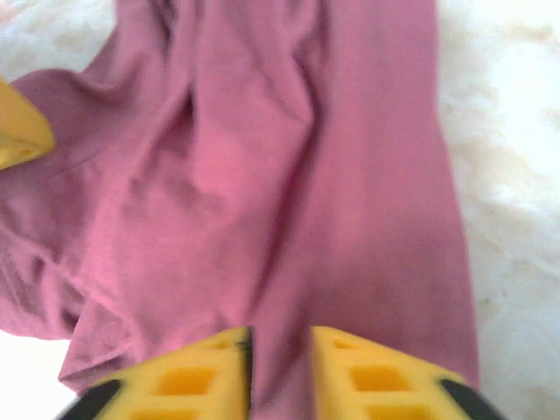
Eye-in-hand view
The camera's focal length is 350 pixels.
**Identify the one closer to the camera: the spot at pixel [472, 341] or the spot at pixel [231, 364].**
spot at pixel [231, 364]

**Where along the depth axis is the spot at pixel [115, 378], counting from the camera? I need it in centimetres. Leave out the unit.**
6.6

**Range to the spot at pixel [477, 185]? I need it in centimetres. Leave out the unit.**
15.7

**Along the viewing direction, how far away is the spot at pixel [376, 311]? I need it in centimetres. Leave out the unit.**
14.5

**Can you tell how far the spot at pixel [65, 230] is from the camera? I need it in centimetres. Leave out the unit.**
16.2

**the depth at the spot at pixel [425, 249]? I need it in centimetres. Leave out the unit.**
14.8

